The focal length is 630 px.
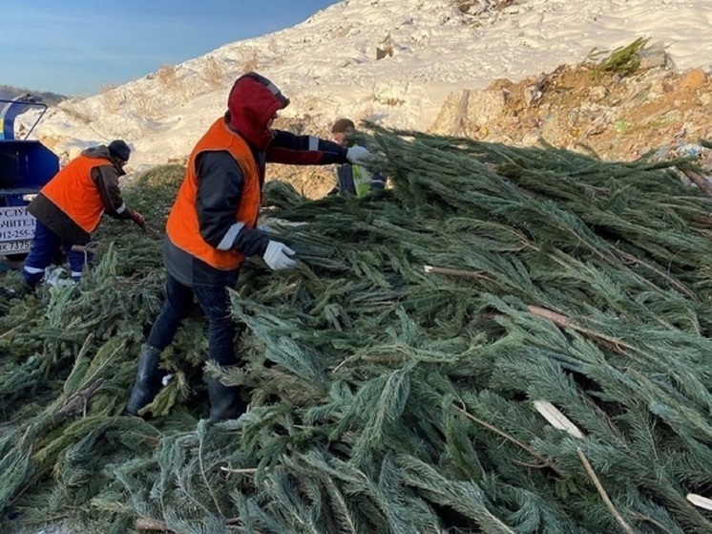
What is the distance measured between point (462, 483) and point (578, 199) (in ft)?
6.82

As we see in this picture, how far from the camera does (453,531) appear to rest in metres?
2.41

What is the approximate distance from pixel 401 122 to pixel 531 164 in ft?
32.3

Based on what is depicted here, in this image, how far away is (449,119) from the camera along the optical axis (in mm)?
12719

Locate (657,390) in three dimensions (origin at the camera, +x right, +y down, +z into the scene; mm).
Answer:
(1151, 471, 2404)

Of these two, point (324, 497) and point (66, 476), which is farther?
point (66, 476)

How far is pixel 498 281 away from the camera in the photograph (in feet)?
10.9

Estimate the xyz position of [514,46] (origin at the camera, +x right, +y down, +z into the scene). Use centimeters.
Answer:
(386, -536, 1528)

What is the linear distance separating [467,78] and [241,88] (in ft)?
38.3

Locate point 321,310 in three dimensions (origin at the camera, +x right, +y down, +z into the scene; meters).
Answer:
(-0.20, 0.25, 3.62)

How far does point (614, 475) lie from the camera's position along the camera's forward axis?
226cm

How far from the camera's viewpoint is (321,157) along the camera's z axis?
427cm

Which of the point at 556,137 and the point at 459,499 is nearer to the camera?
the point at 459,499

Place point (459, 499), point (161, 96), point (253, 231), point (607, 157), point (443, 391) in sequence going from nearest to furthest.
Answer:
point (459, 499) < point (443, 391) < point (253, 231) < point (607, 157) < point (161, 96)

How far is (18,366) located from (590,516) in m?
3.60

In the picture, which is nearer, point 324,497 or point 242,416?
point 324,497

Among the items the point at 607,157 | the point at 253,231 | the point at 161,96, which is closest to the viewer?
the point at 253,231

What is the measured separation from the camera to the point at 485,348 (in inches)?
110

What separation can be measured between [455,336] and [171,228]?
5.51 feet

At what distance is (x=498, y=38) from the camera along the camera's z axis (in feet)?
53.1

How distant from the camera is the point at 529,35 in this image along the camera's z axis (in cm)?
1559

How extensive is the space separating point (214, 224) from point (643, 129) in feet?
26.7

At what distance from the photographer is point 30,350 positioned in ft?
14.1
